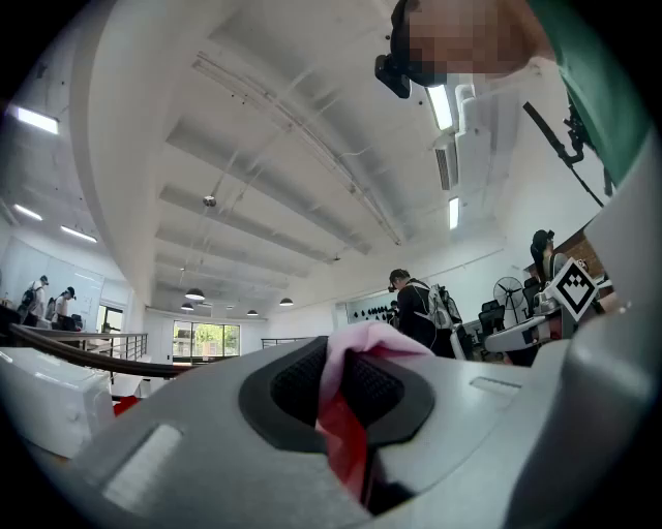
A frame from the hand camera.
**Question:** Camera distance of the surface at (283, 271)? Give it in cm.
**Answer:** 616.4 cm

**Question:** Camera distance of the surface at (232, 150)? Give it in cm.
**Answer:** 193.4 cm

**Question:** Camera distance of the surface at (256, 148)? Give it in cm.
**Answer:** 200.9 cm

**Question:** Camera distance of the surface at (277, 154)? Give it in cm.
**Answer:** 217.9 cm

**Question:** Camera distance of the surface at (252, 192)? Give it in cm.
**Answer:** 287.9 cm

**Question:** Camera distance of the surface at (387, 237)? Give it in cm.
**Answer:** 509.4 cm

